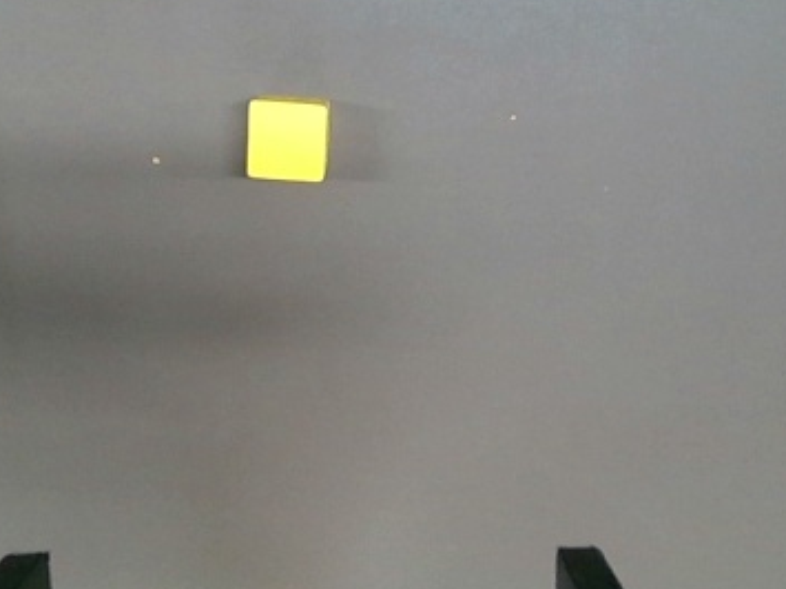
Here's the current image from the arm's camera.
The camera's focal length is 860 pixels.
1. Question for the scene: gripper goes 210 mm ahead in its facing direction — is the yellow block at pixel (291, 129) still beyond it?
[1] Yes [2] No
[1] Yes
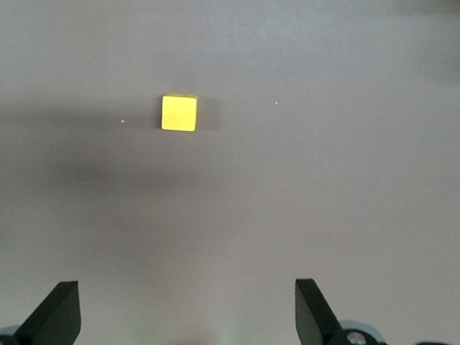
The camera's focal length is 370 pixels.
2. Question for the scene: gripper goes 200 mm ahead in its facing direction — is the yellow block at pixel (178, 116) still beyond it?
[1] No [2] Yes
[2] Yes
